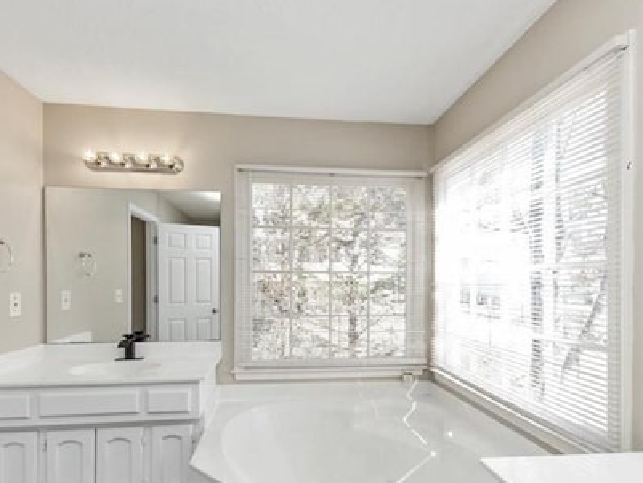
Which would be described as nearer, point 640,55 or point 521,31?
point 640,55

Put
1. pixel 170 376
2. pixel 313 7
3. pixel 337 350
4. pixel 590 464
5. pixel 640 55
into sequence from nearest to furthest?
1. pixel 590 464
2. pixel 640 55
3. pixel 313 7
4. pixel 170 376
5. pixel 337 350

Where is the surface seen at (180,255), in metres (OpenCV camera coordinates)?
(-0.94, 0.11, 2.86)

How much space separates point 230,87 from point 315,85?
0.49 meters

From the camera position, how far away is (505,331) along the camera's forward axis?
207cm

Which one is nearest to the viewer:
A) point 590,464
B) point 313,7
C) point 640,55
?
point 590,464

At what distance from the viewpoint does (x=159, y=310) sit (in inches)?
110

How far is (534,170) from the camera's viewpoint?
1.89 metres

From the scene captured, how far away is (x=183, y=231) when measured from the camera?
2.87m

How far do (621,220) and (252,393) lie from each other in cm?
224

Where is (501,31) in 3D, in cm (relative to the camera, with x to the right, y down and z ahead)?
(80, -92, 204)

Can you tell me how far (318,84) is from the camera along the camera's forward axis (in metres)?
2.53

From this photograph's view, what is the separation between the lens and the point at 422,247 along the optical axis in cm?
301

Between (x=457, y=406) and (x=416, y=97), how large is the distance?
6.12 feet

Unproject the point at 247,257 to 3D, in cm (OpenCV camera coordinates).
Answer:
(-49, 12, 287)

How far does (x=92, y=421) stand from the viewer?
84.0 inches

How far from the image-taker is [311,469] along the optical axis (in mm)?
2425

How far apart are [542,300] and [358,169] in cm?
156

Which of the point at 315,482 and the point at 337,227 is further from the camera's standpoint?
the point at 337,227

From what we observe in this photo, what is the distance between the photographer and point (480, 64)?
233 cm

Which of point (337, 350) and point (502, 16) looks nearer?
point (502, 16)

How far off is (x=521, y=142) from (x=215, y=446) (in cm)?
200

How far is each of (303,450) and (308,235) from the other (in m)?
1.37
